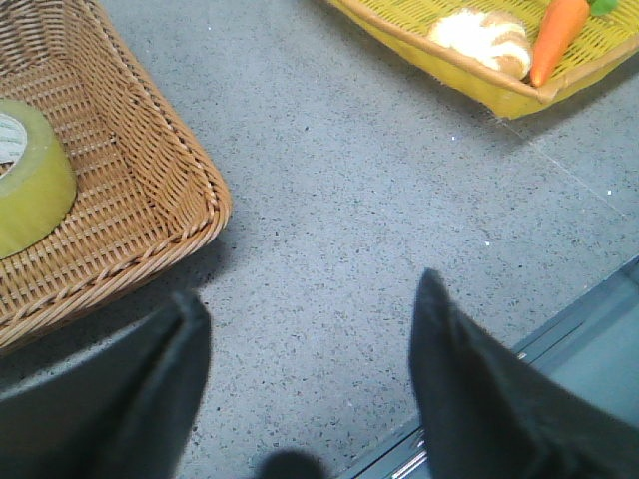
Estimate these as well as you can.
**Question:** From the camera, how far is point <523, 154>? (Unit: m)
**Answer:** Seen from the camera, point <523, 154> lies at a depth of 0.42 m.

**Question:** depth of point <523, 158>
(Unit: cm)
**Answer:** In this image, the depth of point <523, 158> is roughly 41 cm.

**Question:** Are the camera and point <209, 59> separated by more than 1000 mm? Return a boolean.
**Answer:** False

